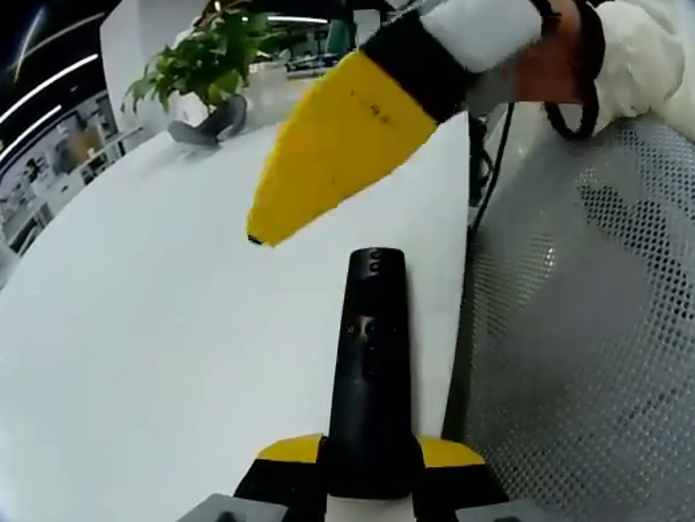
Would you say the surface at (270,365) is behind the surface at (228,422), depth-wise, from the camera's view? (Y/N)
Y

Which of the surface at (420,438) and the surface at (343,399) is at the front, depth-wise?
The surface at (420,438)

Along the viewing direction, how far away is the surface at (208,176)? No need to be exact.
About 14 in

